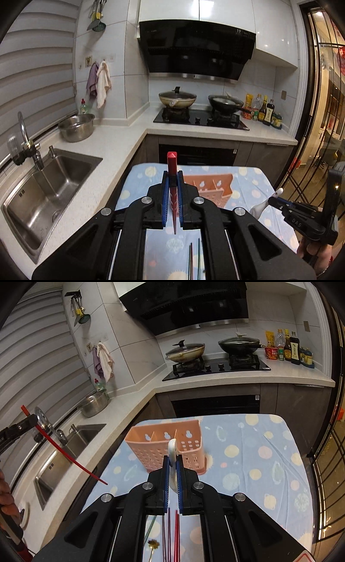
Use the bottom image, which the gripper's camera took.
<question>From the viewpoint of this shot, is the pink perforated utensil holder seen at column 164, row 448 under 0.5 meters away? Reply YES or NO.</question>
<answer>YES</answer>
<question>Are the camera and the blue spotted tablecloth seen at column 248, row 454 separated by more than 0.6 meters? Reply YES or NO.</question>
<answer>NO</answer>
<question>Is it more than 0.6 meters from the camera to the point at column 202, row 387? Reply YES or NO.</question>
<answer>YES</answer>
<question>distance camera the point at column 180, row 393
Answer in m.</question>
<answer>Around 0.837 meters.</answer>
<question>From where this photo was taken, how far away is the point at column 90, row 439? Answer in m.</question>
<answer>0.759 meters or so.</answer>
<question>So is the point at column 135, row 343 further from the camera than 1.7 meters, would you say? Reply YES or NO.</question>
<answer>NO</answer>
